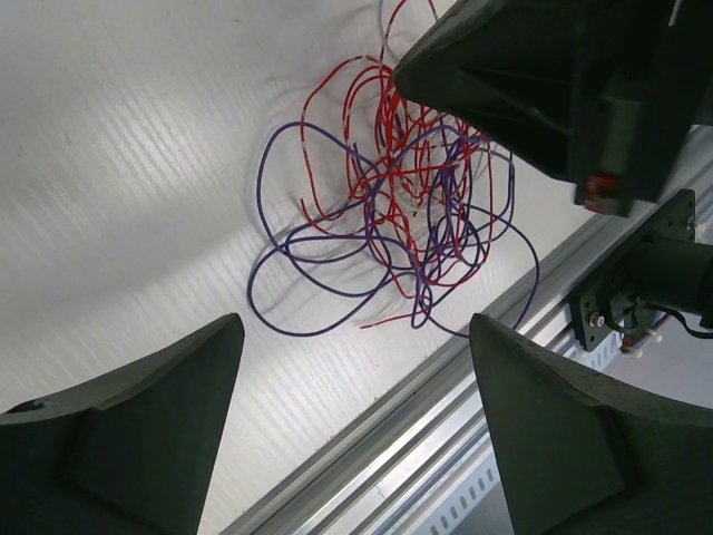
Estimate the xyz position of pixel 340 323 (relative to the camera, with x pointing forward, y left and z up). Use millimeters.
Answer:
(255, 11, -29)

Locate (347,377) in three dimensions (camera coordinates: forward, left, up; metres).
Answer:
(0.269, 0.007, -0.063)

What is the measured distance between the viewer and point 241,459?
0.24m

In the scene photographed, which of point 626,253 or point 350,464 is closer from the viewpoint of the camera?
point 350,464

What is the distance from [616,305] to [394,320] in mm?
240

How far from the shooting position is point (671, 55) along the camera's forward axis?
0.09 meters

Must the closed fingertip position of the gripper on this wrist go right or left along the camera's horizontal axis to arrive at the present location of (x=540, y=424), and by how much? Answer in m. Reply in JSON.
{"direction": "right", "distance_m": 0.041}

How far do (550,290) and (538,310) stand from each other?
21mm

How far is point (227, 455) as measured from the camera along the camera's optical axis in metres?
0.24

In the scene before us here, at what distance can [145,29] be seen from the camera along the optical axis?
17.1 centimetres

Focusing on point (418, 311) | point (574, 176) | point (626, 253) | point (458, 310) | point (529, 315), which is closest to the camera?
point (574, 176)

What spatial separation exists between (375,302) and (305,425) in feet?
0.28

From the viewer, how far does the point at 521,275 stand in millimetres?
338

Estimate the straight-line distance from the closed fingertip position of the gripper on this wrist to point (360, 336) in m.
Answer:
0.12

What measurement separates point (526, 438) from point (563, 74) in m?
0.10

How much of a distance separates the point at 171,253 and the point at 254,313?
0.05 meters

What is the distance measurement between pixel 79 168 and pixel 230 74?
74mm

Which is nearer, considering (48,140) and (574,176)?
(574,176)

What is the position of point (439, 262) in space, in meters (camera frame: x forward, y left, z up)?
(0.284, -0.052, 0.008)

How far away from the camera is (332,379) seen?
26.3 cm

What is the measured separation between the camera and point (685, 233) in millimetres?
446

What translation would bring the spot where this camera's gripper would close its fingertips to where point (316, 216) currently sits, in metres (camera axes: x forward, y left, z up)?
(0.081, 0.020, 0.047)

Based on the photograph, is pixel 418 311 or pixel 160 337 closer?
pixel 160 337

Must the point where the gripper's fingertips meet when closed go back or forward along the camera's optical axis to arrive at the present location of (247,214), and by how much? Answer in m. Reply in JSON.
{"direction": "forward", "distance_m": 0.062}

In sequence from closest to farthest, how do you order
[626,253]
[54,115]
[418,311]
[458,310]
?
[54,115] → [418,311] → [458,310] → [626,253]

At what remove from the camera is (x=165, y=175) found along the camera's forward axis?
18.8 centimetres

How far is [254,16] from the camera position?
0.19m
